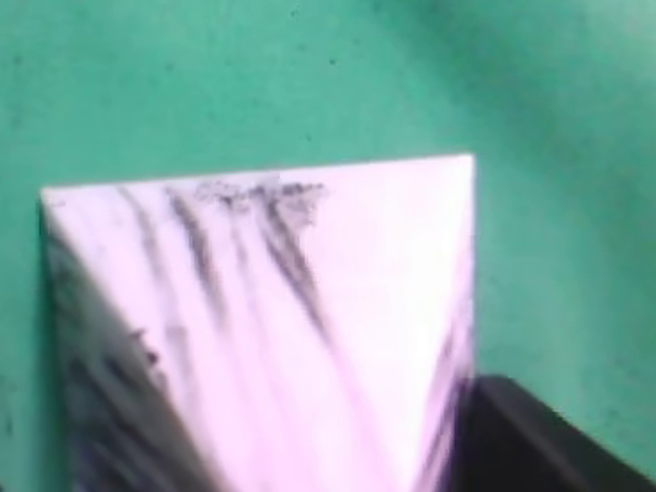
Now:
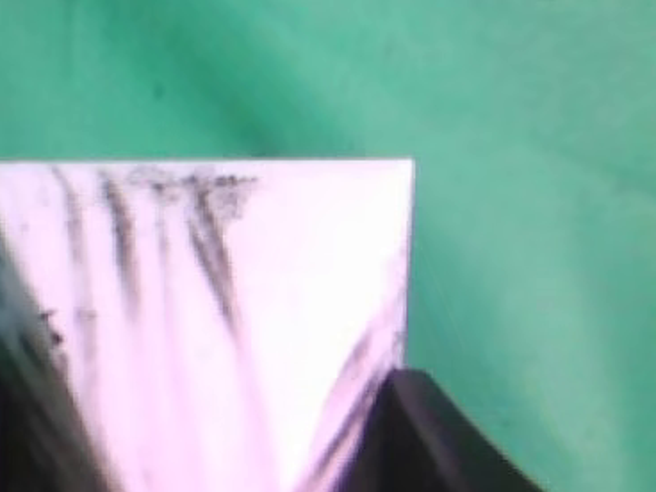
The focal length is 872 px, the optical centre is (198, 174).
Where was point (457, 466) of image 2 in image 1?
on the gripper
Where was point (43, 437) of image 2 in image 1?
moved
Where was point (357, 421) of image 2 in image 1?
moved
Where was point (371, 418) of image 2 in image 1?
on the gripper
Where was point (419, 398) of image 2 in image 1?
on the gripper
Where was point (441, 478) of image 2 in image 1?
on the gripper
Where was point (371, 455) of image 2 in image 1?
on the gripper
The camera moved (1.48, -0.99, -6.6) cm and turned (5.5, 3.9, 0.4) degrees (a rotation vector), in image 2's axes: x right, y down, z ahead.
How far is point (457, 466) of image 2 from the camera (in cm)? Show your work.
Match in image 1: it moves with the camera, so can't triangulate
Depth by eye ≈ 9.0 cm
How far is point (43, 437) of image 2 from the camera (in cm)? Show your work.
Match in image 1: it moved, so can't triangulate
Depth by eye ≈ 10.3 cm
